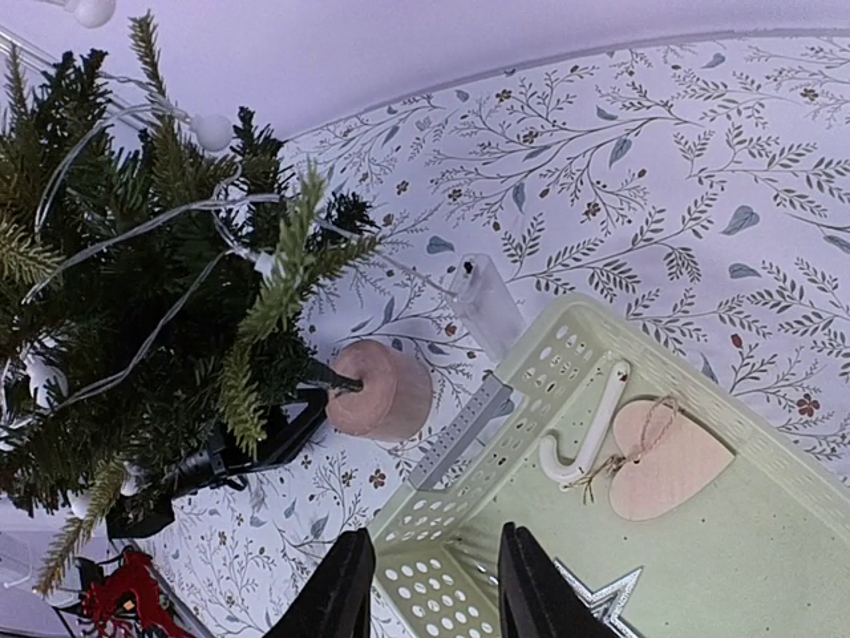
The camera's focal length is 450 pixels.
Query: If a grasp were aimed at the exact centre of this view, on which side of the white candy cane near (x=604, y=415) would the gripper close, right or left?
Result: Left.
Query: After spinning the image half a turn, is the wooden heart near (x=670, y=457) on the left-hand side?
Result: Yes.
